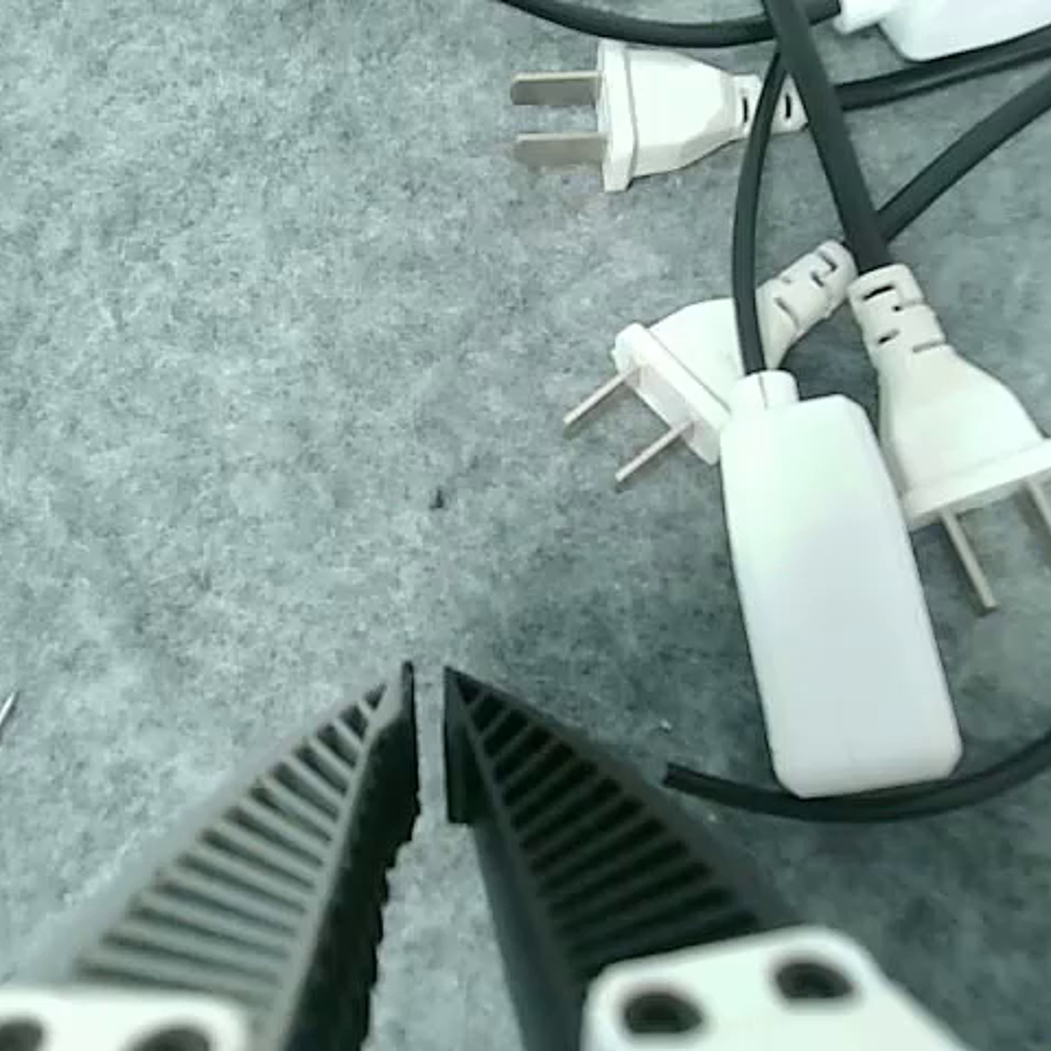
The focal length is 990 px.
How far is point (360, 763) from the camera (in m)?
0.10
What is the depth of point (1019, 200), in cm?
15.8
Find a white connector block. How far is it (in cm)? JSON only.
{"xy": [850, 679], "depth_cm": 11.6}
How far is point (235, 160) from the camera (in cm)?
19.1
